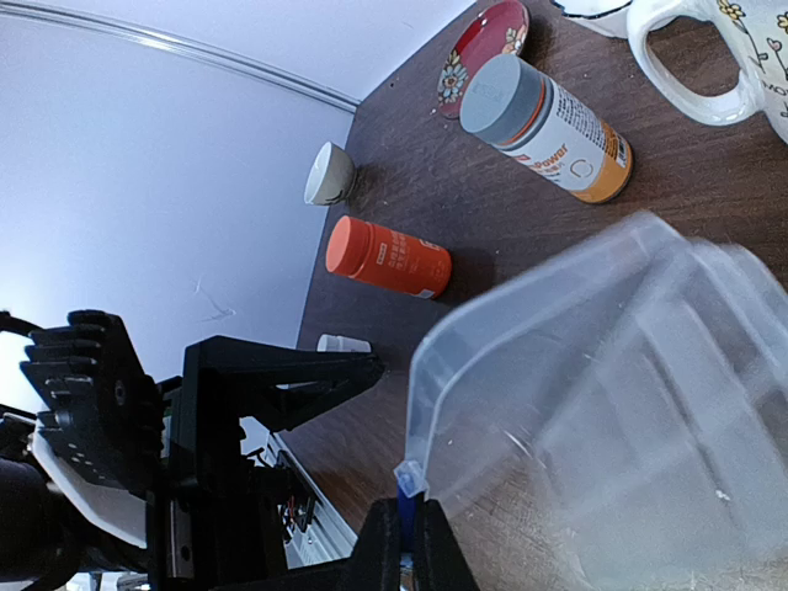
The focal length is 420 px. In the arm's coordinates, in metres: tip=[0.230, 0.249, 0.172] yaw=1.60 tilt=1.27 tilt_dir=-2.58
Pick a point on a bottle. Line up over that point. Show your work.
Bottle: pixel (515, 110)
Spot straight below the gripper: (679, 484)
Offset right in the image ≈ 0.024 m, after correcting for the viewing angle (in raw pixels, the point is left of the landing spot)
Offset up in the image ≈ 0.174 m
Image right, in the arm's axes = (cos(yaw), sin(yaw)) = (cos(1.60), sin(1.60)) = (-0.029, 1.000)
Image up, in the arm's axes = (-sin(yaw), cos(yaw)) = (-1.000, -0.029)
Move = offset right × image right + offset up × image up = 0.024 × (-0.029, 1.000) + 0.174 × (-1.000, -0.029) = (-0.175, 0.019) m
Goal = tip + move = (0.230, 0.249) + (-0.175, 0.019) = (0.055, 0.268) m
Length of the move = √((-0.175)² + 0.019²) = 0.176 m
Lined up to begin with (within 0.02 m)? 0.176 ≥ 0.02, so no
